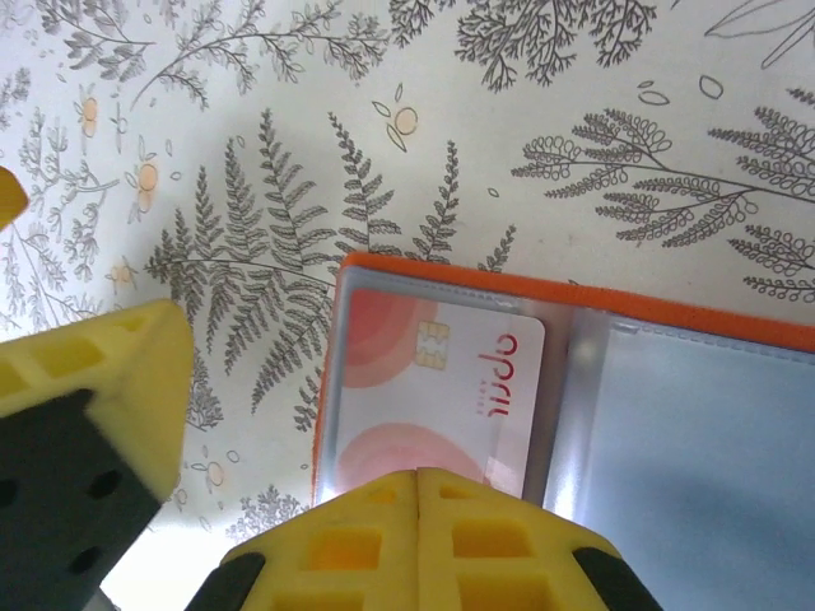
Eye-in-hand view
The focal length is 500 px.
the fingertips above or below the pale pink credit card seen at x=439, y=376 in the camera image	below
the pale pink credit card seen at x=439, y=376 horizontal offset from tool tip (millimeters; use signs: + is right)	+6
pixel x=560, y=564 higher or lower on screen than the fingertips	lower
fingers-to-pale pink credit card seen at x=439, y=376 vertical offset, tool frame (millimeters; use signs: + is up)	+1
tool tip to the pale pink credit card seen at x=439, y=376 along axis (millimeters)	39
